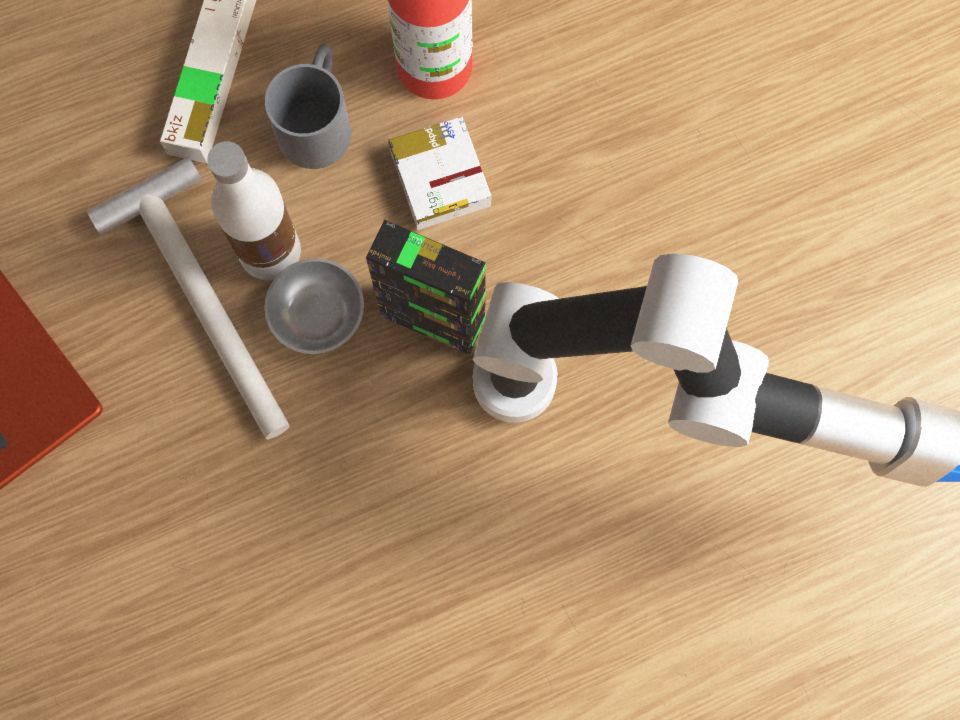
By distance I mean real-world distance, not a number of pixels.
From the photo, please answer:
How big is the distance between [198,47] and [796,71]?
1.936ft

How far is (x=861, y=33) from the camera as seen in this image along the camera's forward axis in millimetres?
1377

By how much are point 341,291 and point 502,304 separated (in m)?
0.257

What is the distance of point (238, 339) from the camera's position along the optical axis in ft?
4.206

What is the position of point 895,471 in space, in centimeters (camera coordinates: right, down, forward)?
(31.3, 8.4, 103.4)

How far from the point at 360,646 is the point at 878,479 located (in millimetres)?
499

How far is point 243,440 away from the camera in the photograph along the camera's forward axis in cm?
127.9

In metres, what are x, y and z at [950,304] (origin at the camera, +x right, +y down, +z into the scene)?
(0.448, -0.053, 1.308)

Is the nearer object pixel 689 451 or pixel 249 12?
pixel 689 451

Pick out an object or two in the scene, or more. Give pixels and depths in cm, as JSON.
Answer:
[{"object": "bottle", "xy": [251, 213], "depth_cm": 116.4}, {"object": "hammer", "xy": [192, 281], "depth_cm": 129.0}]

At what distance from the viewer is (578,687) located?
1.224 metres

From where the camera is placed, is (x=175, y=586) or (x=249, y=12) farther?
(x=249, y=12)

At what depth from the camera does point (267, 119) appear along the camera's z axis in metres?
1.357

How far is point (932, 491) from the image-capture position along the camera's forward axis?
1.265 meters

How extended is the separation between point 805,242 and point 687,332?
459 mm

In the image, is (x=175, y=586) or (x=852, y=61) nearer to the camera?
(x=175, y=586)

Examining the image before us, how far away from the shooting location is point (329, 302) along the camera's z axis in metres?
1.307

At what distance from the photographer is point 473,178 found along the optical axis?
1.309 m
